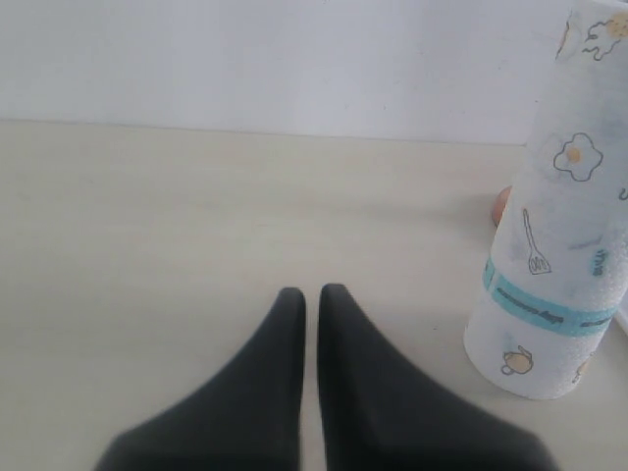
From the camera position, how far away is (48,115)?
665 mm

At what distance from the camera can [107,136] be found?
64.0 cm

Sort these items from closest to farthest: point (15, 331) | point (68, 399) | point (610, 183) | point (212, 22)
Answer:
point (610, 183)
point (68, 399)
point (15, 331)
point (212, 22)

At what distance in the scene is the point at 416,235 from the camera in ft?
1.61

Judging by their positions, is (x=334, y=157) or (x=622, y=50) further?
(x=334, y=157)

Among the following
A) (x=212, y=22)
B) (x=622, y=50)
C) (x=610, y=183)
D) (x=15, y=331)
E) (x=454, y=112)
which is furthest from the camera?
(x=454, y=112)

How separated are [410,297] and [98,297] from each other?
0.25m

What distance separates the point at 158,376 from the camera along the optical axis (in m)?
0.33

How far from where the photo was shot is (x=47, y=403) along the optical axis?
0.991 ft

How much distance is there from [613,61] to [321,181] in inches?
14.68

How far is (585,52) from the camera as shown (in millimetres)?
240

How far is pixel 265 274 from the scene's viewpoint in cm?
42.1

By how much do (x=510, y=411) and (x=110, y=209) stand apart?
39.9 centimetres

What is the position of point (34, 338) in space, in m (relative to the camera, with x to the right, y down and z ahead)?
(-0.196, 0.088, 0.345)

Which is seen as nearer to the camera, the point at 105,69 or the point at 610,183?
the point at 610,183

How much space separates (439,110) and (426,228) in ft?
0.77

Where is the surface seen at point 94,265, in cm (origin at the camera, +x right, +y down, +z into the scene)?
(-18.6, 4.4, 41.6)

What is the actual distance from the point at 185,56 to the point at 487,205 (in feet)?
1.36

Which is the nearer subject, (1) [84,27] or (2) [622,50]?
(2) [622,50]

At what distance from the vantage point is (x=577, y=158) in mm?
253

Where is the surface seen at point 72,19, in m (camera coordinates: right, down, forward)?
(-0.294, -0.239, 0.599)

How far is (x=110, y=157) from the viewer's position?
591 millimetres

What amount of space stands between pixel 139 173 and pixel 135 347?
272 mm
